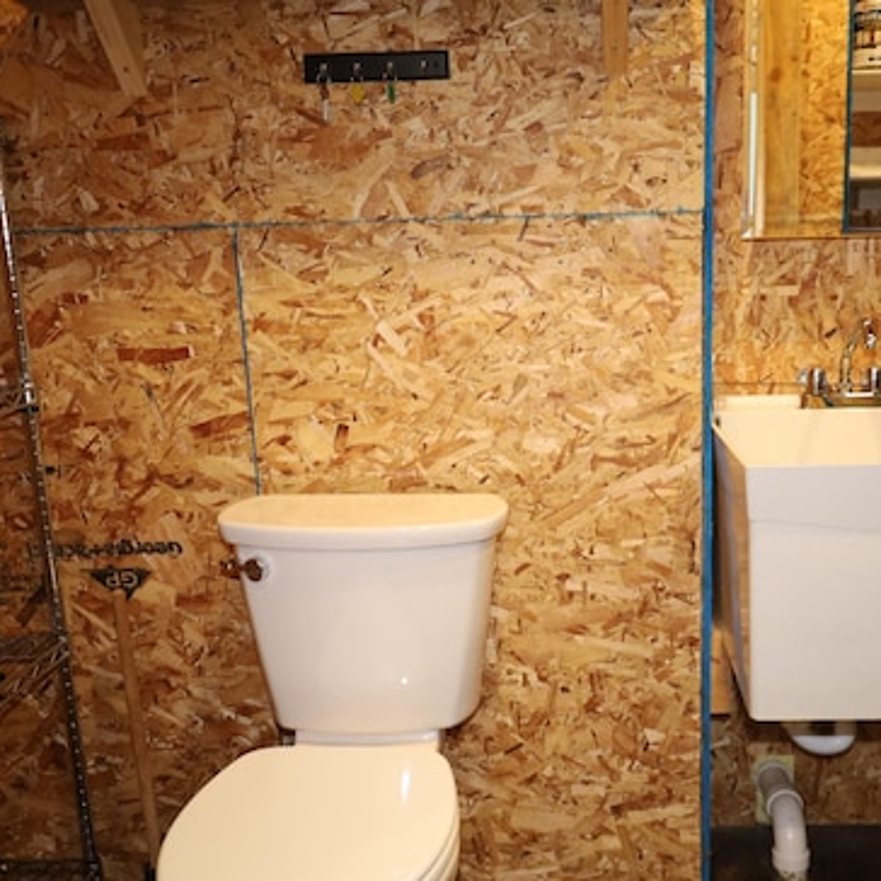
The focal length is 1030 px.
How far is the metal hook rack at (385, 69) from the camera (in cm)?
176.9
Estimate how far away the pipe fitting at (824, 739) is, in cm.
214.5
